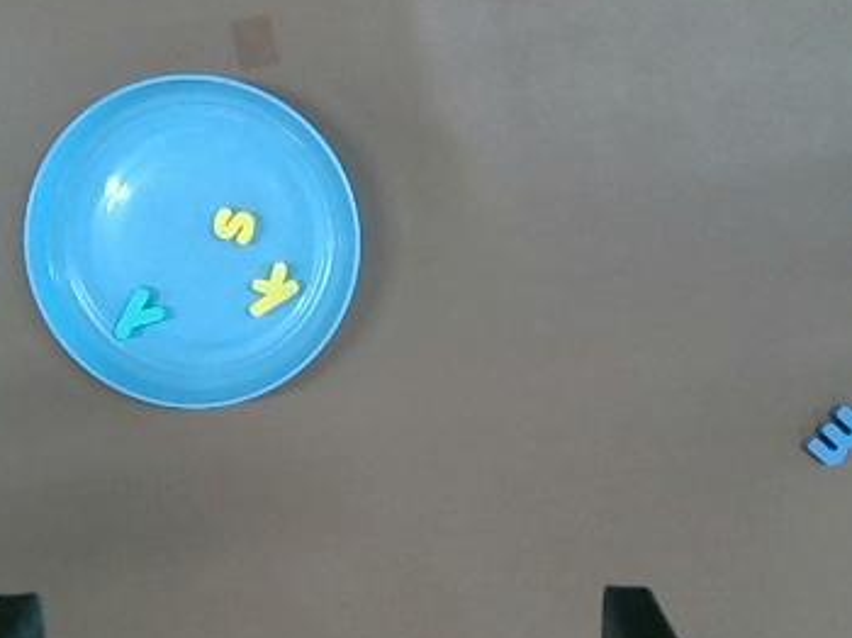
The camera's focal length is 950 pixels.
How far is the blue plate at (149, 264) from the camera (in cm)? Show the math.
True size ≈ 19.7 cm
Edge pixels: (25, 242), (359, 242)
Size in pixels = 359 − 25 = 334 px
Distance from the camera = focal length × true size ÷ size in pixels = 950 × 19.7 ÷ 334 = 56.0 cm
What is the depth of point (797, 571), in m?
0.605
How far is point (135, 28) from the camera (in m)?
0.568
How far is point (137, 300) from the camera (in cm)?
57.3
